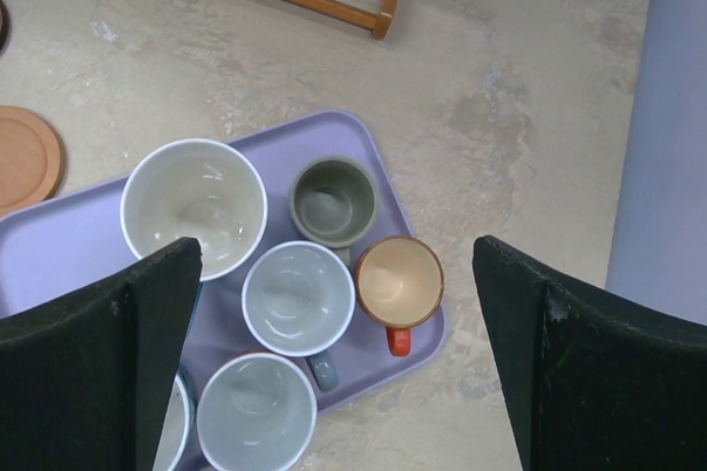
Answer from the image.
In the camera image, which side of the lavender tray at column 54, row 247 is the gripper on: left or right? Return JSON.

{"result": "right"}

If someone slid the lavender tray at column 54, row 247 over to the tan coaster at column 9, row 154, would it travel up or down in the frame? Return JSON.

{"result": "up"}

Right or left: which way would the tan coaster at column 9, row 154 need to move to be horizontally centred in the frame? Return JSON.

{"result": "right"}

